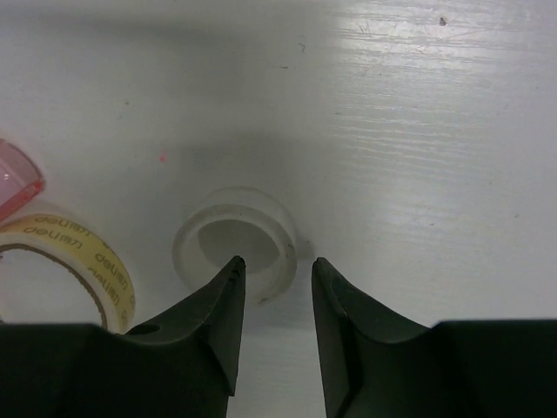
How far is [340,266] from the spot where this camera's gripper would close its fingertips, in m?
0.03

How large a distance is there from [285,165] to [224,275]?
0.05 meters

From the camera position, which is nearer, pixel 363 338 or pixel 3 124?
pixel 363 338

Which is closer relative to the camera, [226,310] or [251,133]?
[226,310]

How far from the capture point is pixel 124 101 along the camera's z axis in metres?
0.13

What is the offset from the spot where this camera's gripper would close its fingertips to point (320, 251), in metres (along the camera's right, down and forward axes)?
(0.019, -0.005, 0.005)

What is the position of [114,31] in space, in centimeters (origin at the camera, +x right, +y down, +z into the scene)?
(-5.9, -6.3, 11.9)

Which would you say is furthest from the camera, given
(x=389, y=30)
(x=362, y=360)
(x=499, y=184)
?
(x=499, y=184)

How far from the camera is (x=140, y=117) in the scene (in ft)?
0.43

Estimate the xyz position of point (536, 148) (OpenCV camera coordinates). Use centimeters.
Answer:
(9.8, -2.4, 13.0)

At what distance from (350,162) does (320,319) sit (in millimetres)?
61

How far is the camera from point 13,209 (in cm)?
14.2

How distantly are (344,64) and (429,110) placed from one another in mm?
36

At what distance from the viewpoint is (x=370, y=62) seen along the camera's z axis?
0.12 m

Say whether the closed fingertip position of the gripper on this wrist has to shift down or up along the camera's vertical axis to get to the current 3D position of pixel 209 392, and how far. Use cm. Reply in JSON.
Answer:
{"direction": "down", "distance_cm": 1.7}

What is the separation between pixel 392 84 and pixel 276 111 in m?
0.04

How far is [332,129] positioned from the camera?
131 millimetres

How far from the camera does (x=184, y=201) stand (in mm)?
146

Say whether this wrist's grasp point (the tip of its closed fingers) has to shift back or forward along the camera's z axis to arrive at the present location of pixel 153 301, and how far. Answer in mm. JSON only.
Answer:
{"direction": "forward", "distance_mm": 21}

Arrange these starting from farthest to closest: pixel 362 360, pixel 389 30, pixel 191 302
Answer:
pixel 389 30 > pixel 191 302 > pixel 362 360

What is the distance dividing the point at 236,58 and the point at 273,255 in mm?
81

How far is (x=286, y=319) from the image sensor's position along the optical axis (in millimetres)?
171

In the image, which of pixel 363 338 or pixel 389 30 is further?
pixel 389 30

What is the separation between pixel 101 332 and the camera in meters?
0.04

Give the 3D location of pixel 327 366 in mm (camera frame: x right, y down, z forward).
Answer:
(14, 47, 104)

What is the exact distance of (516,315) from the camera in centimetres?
16.4

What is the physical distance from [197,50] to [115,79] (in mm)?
34
